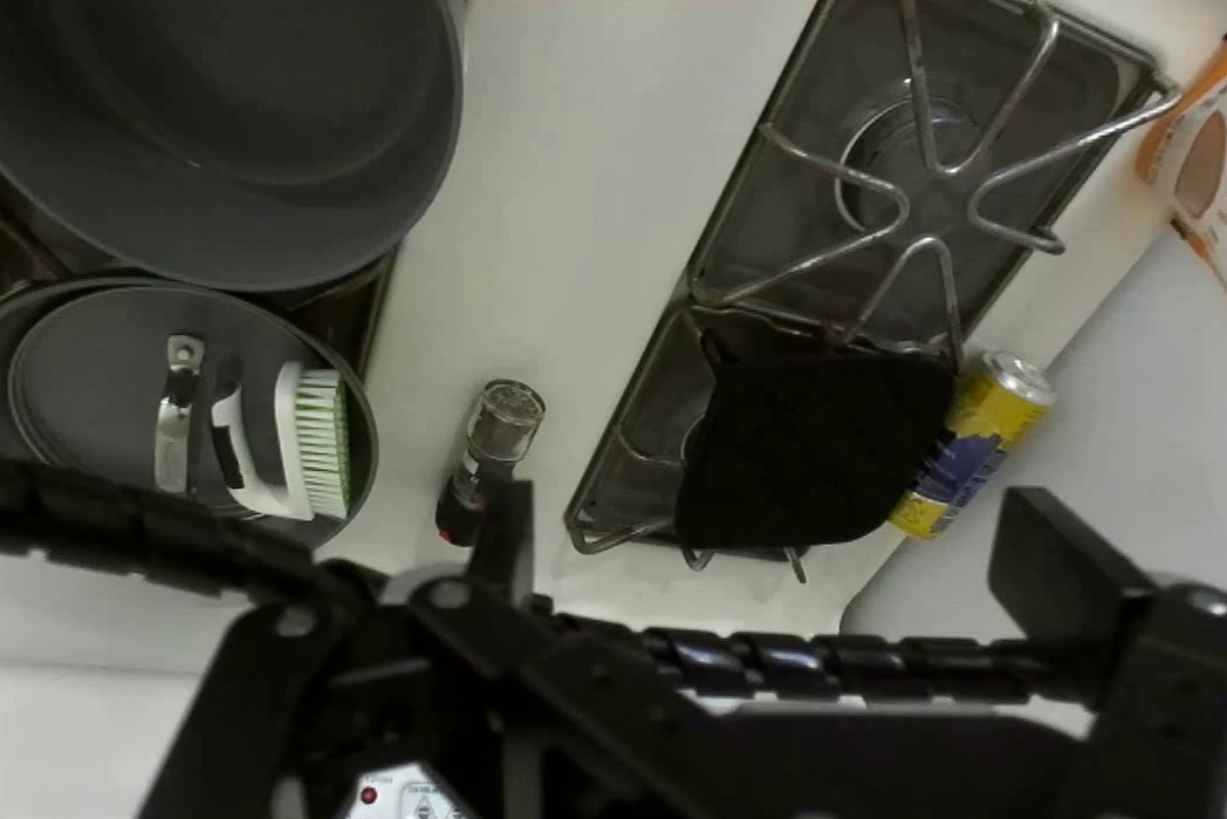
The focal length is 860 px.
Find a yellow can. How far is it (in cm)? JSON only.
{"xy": [972, 444], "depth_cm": 60.3}
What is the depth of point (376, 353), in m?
0.530
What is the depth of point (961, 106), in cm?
48.6
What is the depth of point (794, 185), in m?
0.503
